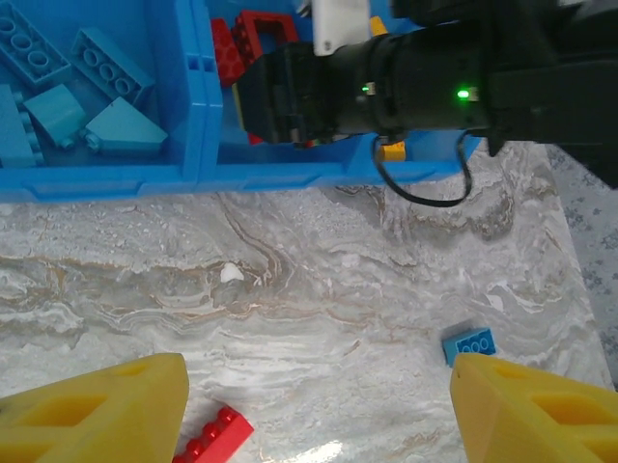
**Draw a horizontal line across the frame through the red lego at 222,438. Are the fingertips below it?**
No

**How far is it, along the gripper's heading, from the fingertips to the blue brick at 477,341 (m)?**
Approx. 0.281 m

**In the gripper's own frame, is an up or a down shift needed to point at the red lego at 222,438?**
Down

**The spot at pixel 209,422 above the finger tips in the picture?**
No

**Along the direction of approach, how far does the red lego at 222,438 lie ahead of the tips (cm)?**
Approx. 12.1 cm

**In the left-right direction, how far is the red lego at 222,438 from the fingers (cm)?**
7.2 cm to the left

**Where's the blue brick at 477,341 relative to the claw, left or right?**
Right

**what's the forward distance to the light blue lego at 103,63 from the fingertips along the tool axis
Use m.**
Approx. 0.273 m

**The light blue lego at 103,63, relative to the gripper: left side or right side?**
Left

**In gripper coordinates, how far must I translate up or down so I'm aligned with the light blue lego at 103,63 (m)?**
0.064 m up

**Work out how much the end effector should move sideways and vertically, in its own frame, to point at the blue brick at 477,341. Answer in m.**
0.190 m to the right, 0.239 m down

